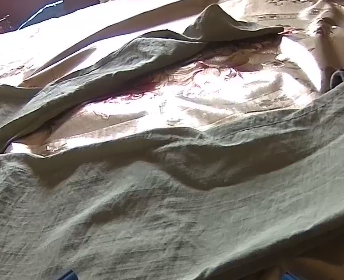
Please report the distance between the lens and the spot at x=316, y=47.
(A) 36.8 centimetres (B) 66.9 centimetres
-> A
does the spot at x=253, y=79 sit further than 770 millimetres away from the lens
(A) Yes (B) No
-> B
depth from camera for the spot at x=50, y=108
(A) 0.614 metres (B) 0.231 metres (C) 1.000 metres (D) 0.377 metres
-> D
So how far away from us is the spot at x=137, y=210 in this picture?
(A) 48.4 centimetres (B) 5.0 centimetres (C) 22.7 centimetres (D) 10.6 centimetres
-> C
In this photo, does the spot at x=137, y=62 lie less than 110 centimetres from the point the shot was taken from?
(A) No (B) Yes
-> B
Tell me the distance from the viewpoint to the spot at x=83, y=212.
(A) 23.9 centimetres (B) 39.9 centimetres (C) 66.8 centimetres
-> A
